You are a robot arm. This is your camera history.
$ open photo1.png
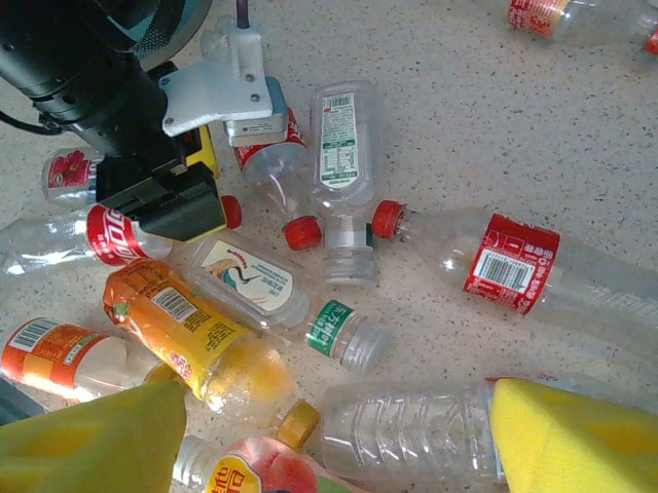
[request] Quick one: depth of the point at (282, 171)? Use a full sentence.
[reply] The distance between the lens and the point at (282, 171) is 0.347 m.
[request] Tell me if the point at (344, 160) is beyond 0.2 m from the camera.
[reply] yes
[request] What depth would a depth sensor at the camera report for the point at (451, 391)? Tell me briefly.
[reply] The point at (451, 391) is at a depth of 0.284 m.
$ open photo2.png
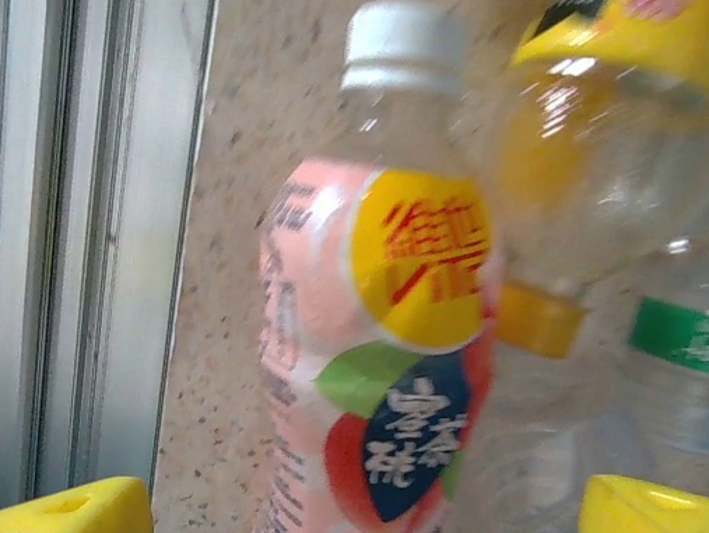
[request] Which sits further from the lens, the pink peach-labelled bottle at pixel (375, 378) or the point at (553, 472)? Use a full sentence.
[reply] Of the point at (553, 472) and the pink peach-labelled bottle at pixel (375, 378), the one with the larger depth is the point at (553, 472).
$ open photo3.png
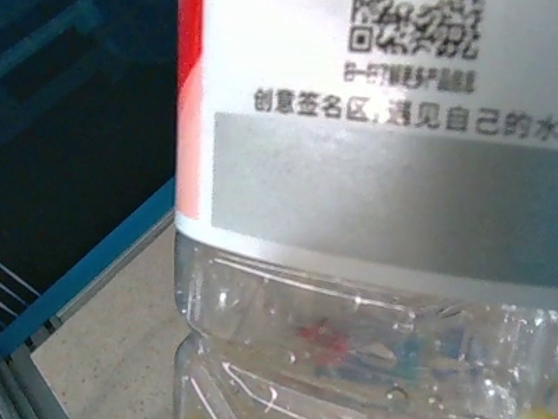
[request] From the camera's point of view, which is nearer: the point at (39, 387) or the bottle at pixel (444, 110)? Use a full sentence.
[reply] Comparing the point at (39, 387) with the bottle at pixel (444, 110), the nearer to the camera is the bottle at pixel (444, 110).
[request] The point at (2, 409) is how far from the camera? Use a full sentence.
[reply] In camera coordinates, the point at (2, 409) has a depth of 0.620 m.
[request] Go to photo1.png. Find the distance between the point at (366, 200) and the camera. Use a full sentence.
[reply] The photo places the point at (366, 200) at a depth of 0.313 m.
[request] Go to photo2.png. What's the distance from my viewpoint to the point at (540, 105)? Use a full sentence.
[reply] Seen from the camera, the point at (540, 105) lies at a depth of 0.162 m.
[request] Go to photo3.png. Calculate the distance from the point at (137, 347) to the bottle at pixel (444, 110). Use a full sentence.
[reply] The distance of the point at (137, 347) from the bottle at pixel (444, 110) is about 0.586 m.
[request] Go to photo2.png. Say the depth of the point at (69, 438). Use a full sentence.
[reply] Relative to the camera, the point at (69, 438) sits at a depth of 0.177 m.
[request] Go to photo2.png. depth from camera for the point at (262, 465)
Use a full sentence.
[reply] The point at (262, 465) appears at a camera distance of 0.193 m.
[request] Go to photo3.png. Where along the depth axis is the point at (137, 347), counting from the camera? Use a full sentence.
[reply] The camera sees the point at (137, 347) at a depth of 0.592 m.
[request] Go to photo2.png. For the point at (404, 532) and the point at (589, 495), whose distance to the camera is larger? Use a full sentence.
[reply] When the point at (404, 532) and the point at (589, 495) are compared by camera distance, the farther is the point at (404, 532).
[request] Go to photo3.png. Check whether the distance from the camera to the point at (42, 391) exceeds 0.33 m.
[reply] yes
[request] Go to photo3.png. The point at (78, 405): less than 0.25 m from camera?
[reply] no
